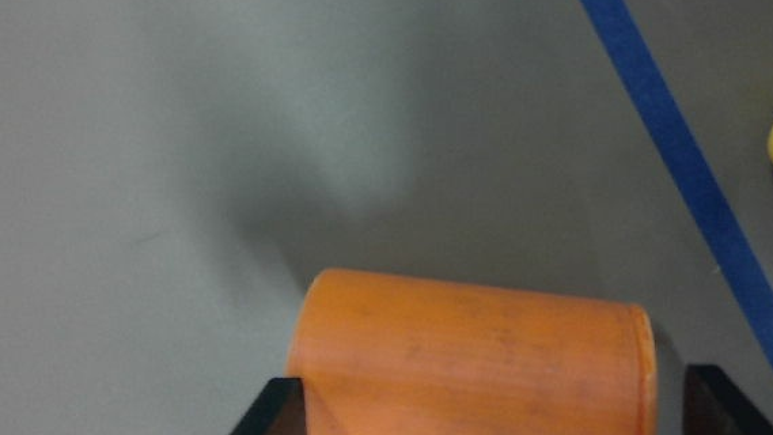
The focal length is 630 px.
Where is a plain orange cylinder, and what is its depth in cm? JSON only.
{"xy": [444, 379], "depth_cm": 13.9}
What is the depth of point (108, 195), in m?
0.182
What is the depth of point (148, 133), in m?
0.180
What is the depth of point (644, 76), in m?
0.170
